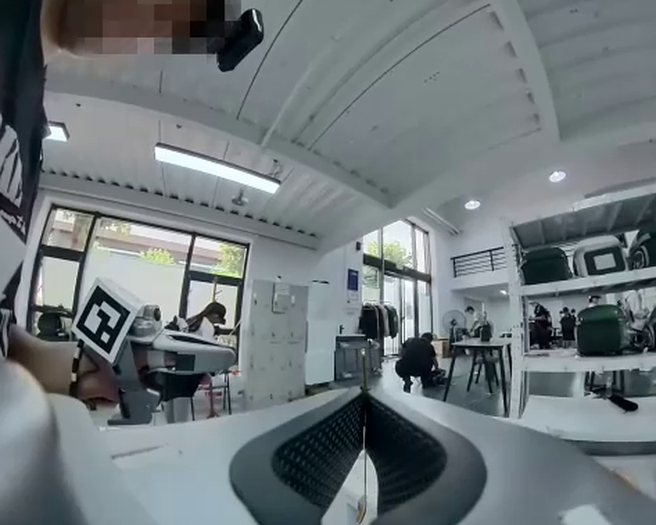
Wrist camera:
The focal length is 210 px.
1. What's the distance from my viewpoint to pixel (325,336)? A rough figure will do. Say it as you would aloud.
Three hundred thirty centimetres.
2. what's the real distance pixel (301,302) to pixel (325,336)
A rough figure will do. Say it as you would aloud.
Sixty-nine centimetres.
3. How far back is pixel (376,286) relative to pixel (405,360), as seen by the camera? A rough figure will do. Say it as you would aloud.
Two hundred thirty-six centimetres.
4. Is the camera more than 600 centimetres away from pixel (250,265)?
Nope.
